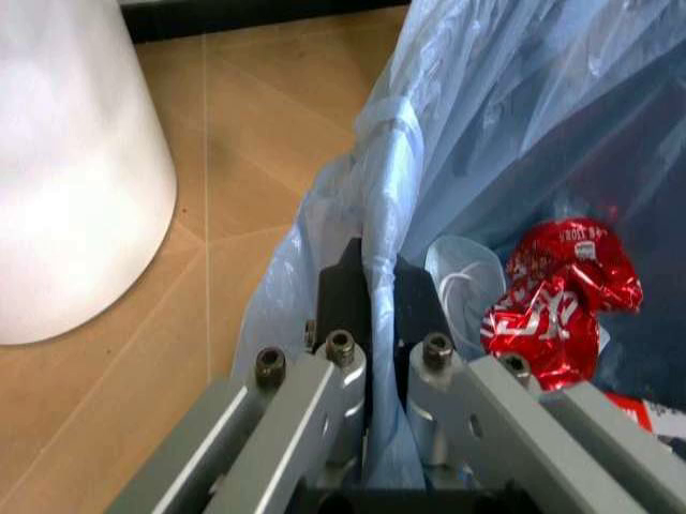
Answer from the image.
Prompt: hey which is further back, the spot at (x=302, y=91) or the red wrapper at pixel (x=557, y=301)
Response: The spot at (x=302, y=91).

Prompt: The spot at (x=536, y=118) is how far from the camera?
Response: About 178 mm.

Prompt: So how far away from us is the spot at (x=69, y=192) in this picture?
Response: About 359 mm.

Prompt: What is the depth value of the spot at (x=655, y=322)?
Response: About 204 mm.

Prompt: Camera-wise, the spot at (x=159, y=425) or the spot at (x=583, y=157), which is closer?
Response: The spot at (x=583, y=157).

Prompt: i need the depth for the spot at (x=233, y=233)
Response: About 543 mm.

